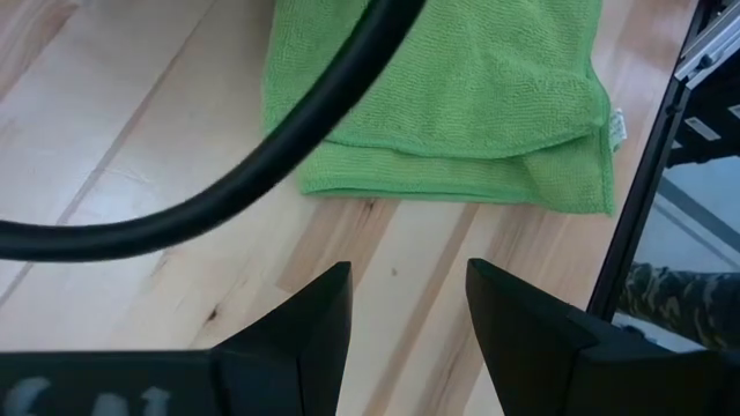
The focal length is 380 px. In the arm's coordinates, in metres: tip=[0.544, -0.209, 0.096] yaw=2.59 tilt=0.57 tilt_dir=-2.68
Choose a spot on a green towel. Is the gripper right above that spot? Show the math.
Green towel: at (476, 126)
Spot straight below the gripper: (339, 270)
Error right in the image ≈ 0.070 m
Error up in the image ≈ 0.077 m
Image right, in the arm's axes = (cos(yaw), sin(yaw)) = (cos(2.59), sin(2.59)) = (-0.852, 0.524)
Image up, in the arm's axes = (-sin(yaw), cos(yaw)) = (-0.524, -0.852)
Move = error right × image right + error up × image up = 0.070 × (-0.852, 0.524) + 0.077 × (-0.524, -0.852) = (-0.100, -0.029) m
New position = tip + move = (0.544, -0.209) + (-0.100, -0.029) = (0.444, -0.238) m
Length of the move = √((-0.100)² + (-0.029)²) = 0.104 m
Lined up (within 0.02 m)? 0.104 ≥ 0.02, so no
